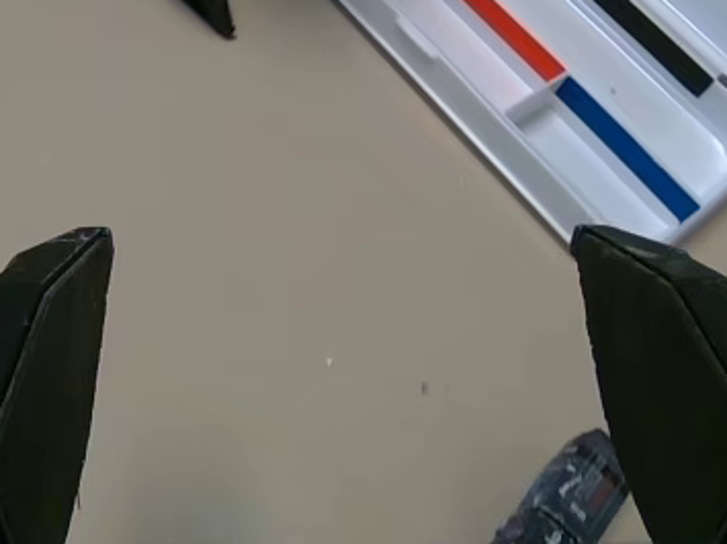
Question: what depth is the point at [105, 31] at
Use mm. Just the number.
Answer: 236

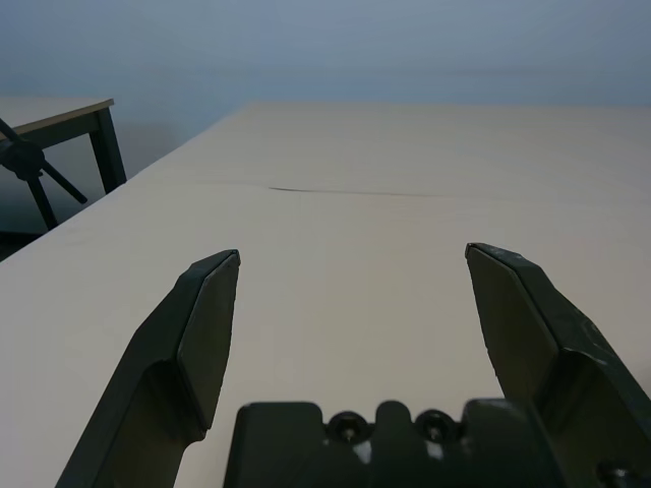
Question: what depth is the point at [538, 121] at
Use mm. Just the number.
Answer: 806

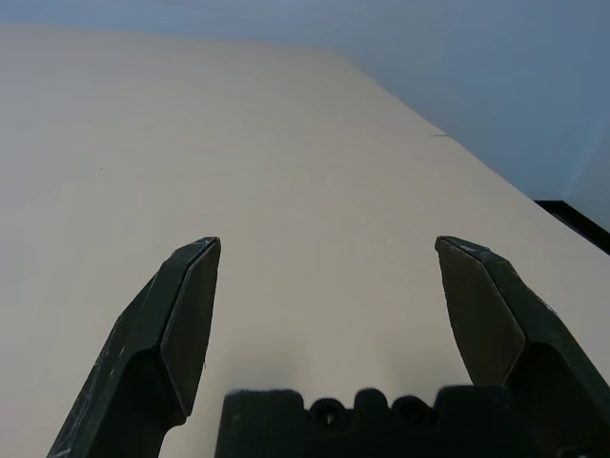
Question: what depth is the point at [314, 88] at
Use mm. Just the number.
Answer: 630

